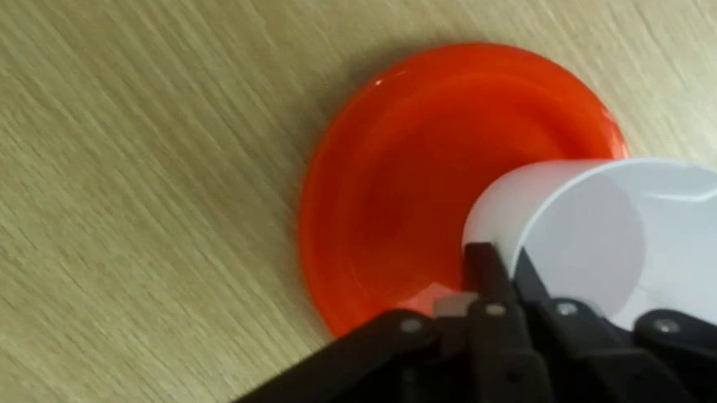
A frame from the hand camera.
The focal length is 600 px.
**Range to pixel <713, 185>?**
Approximately 7.0 inches

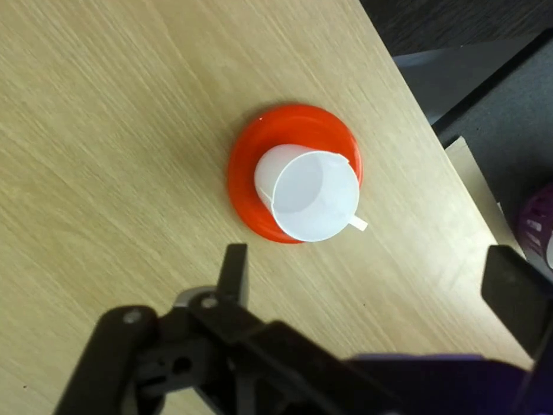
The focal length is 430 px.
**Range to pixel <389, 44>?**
Approximately 47.0 inches

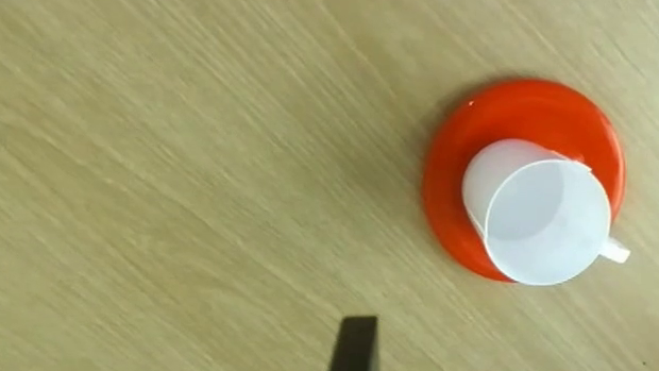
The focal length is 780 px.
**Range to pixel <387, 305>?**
Approximately 20.5 inches

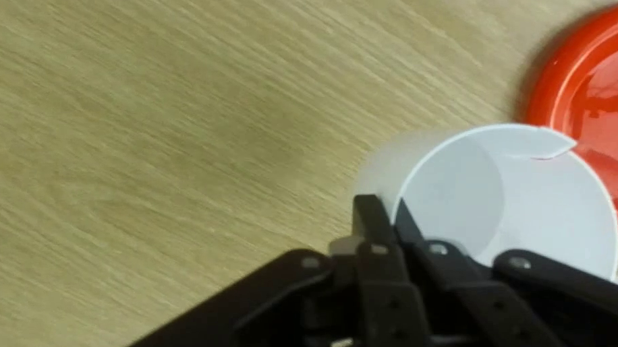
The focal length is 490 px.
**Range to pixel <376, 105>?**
Approximately 11.0 inches

